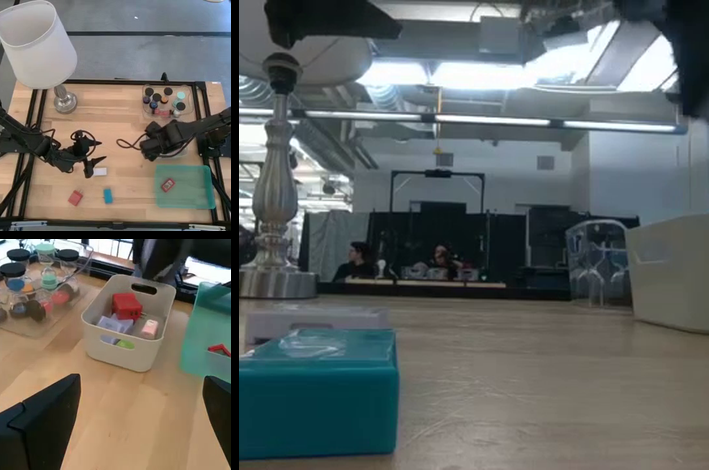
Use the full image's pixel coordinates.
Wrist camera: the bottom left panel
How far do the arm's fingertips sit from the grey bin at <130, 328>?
366 mm
